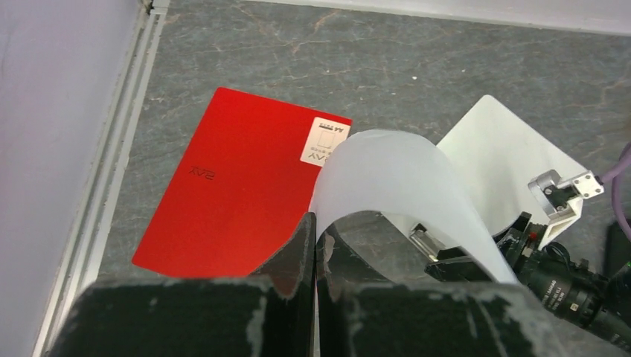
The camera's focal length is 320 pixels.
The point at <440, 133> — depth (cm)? 54.5 centimetres.
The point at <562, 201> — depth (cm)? 29.9 centimetres.
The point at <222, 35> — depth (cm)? 58.2 centimetres.
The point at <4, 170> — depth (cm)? 37.8 centimetres.
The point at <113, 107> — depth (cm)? 54.3 centimetres.
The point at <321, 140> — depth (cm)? 50.1 centimetres.
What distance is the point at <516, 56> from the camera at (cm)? 61.5 centimetres.
